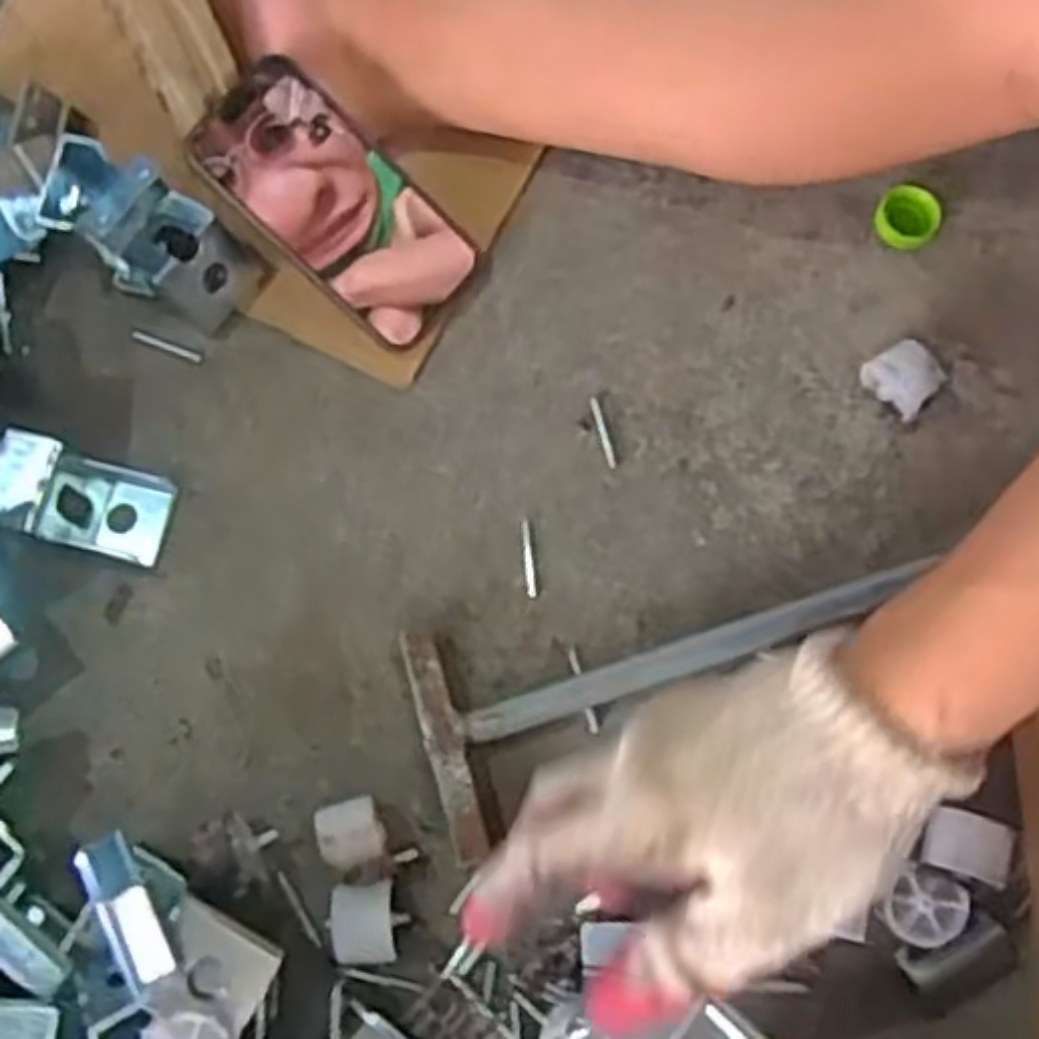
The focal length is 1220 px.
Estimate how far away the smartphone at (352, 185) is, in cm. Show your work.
Edge pixels: (228, 85), (443, 305)
Actual size across the view ≈ 15.2 cm
Apparent size = √((443 - 228)² + (305 - 85)²) = 308 px
Distance = focal length × actual size / apparent size = 1220 × 15.2 / 308 = 60.2 cm
